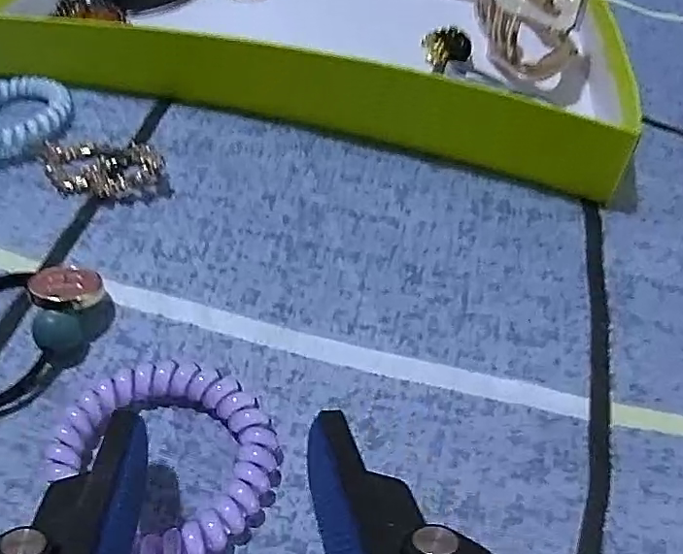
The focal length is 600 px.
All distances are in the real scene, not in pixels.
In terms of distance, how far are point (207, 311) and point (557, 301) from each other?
102 mm

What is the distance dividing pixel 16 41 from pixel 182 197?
0.114m

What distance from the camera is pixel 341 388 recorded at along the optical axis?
0.148 metres

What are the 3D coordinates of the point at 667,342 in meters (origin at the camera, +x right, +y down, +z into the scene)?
(0.104, 0.020, 0.167)

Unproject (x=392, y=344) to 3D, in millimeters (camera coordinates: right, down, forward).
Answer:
(14, 18, 157)

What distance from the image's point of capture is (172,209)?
181 millimetres

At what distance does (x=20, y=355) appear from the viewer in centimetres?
14.1

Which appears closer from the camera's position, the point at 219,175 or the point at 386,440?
the point at 386,440

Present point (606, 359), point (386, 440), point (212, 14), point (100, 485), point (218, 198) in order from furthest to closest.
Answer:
1. point (212, 14)
2. point (218, 198)
3. point (606, 359)
4. point (386, 440)
5. point (100, 485)

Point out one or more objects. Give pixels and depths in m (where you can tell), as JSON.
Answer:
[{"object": "rhinestone clip", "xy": [106, 170], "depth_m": 0.187}, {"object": "green tray", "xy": [305, 89], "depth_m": 0.201}, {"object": "light blue coil tie", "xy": [11, 118]}, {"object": "purple coil tie", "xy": [218, 414]}]

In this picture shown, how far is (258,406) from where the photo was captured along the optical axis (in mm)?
141

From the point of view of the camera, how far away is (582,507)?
0.433 ft

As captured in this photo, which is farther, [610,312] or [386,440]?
[610,312]

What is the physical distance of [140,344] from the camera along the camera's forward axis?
0.487 feet

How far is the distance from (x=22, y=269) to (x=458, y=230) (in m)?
0.134

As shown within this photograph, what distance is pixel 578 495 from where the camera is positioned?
0.134 metres

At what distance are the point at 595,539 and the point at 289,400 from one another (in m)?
0.085

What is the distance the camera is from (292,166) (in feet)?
0.651
